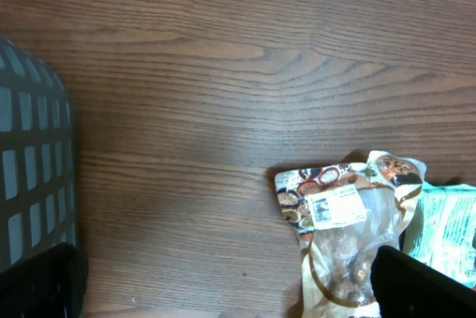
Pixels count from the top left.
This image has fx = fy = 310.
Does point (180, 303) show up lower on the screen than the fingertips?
Yes.
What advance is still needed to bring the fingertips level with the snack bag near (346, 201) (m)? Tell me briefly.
0.167 m more.
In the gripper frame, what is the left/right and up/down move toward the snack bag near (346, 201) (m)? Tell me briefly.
Move the gripper 0.112 m right and 0.098 m down.
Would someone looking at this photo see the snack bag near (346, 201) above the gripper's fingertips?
Yes.
